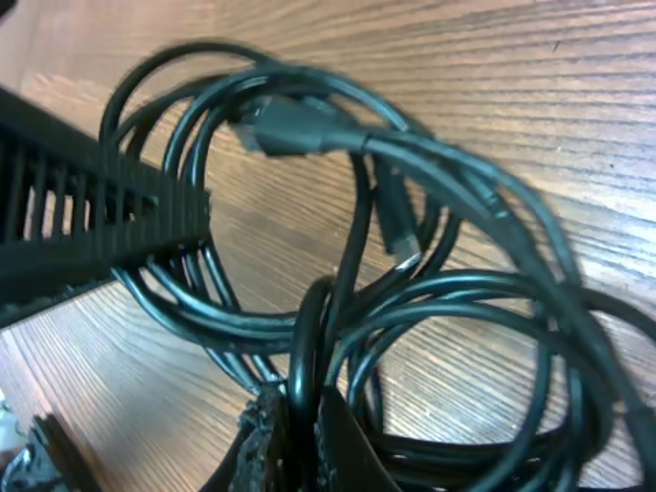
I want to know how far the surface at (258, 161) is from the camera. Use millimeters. Close to 335 mm.
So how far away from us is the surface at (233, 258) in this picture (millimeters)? 338 mm or so.
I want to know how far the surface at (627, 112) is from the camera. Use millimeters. That's 199 mm.
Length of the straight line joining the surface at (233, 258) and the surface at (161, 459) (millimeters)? About 179 mm, straight-line.
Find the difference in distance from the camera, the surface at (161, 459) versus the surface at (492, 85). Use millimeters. That's about 122 mm.
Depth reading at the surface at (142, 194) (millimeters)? 122 mm from the camera.
